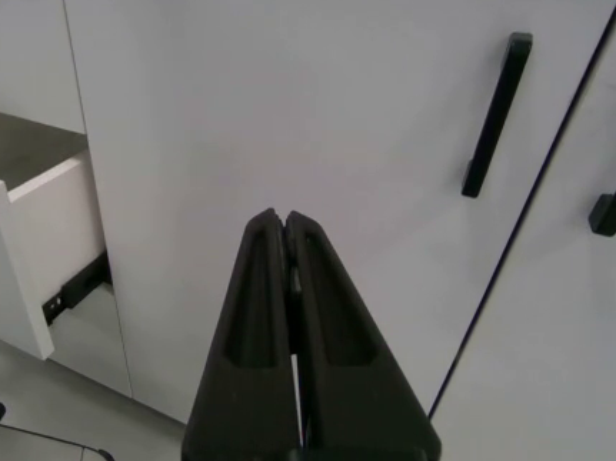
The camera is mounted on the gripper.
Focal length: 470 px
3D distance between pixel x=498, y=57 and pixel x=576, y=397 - 30.9 cm
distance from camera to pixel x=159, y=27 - 36.2 cm
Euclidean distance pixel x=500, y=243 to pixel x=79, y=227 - 42.6 cm
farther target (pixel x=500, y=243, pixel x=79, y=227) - Pixel x=79, y=227
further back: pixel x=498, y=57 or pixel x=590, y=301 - Pixel x=590, y=301
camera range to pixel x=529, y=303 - 40.0 cm
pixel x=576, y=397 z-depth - 43.7 cm
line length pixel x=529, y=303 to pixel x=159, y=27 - 37.3 cm
